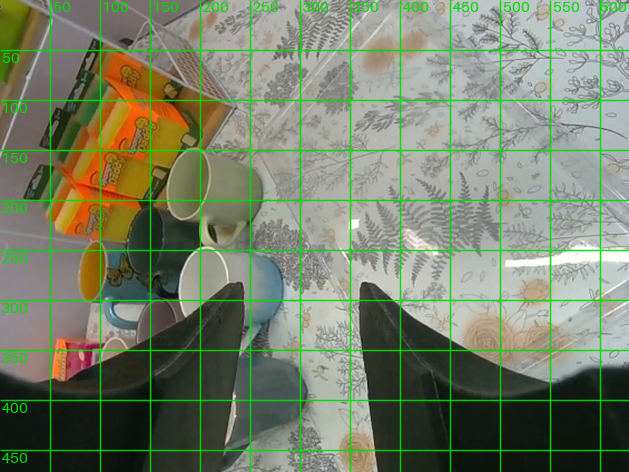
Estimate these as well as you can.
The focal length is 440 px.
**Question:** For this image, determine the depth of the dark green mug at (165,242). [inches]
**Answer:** Looks like 21.0 in.

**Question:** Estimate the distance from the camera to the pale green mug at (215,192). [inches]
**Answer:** Maybe 19.5 in.

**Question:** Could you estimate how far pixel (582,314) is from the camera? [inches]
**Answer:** Approximately 12.8 in.

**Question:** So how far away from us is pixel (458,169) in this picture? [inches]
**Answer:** Maybe 15.8 in.

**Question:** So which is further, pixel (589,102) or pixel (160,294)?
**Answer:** It would be pixel (160,294).

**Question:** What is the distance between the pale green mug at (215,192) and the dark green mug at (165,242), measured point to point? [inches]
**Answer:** Roughly 3.9 in.

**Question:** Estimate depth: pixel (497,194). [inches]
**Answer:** The camera is 14.8 in from pixel (497,194).

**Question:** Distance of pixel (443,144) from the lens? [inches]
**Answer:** About 16.2 in from the camera.

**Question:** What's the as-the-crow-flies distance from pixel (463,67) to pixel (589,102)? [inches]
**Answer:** 4.5 in or so.

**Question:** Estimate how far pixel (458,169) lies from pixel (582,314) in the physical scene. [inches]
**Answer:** Estimated: 6.1 in.

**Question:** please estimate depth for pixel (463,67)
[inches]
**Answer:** 16.2 in, roughly.

